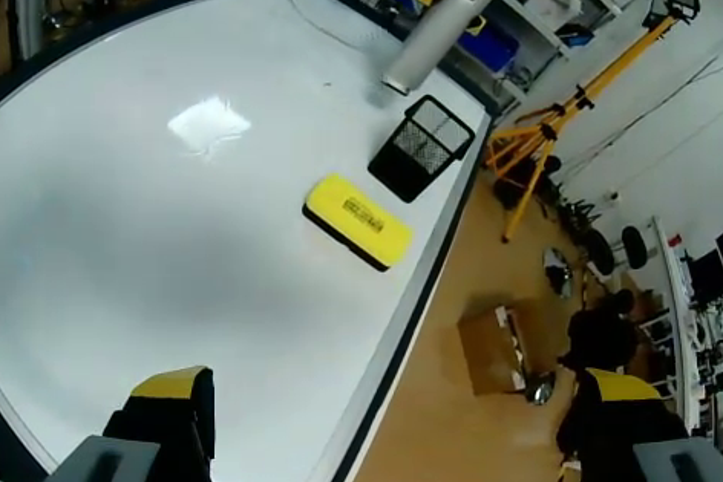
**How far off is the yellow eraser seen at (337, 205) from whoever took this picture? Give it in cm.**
31.0 centimetres from the camera.

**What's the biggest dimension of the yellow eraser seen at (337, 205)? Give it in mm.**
109 millimetres.

